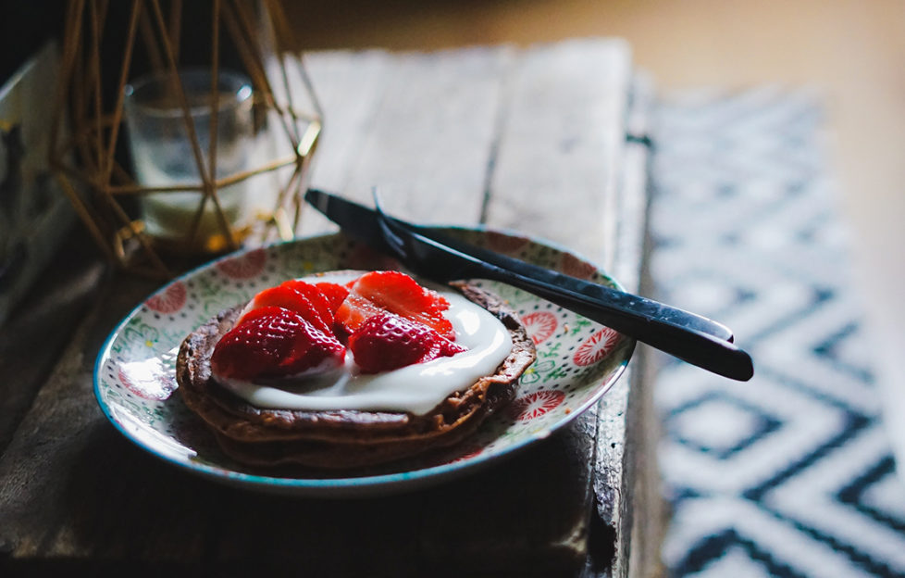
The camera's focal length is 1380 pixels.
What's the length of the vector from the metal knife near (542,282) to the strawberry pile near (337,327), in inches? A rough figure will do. Roughly 3 inches in a straight line.
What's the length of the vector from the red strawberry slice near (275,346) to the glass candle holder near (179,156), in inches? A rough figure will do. Roughly 10 inches in a straight line.
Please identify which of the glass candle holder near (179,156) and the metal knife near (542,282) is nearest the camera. It looks like the metal knife is nearer.
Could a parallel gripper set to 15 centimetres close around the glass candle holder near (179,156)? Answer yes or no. Yes
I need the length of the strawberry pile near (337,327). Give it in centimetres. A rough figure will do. Estimated 9 centimetres.
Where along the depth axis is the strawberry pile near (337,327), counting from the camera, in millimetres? About 522 millimetres.
